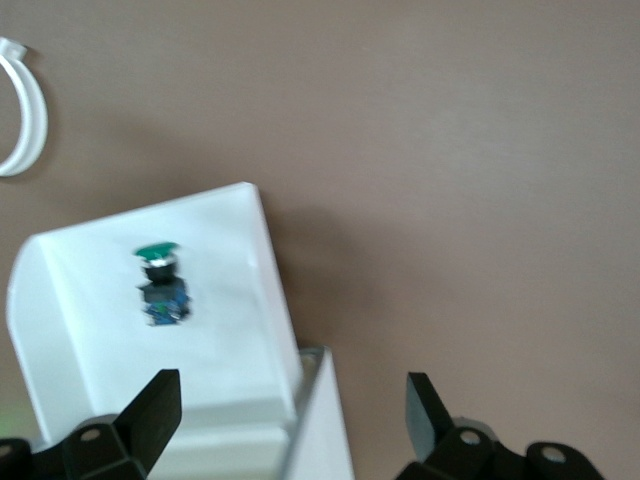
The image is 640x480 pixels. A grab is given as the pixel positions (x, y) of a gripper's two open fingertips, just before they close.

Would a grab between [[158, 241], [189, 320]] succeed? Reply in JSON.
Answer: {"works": true}

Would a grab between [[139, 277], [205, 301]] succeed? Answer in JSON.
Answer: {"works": true}

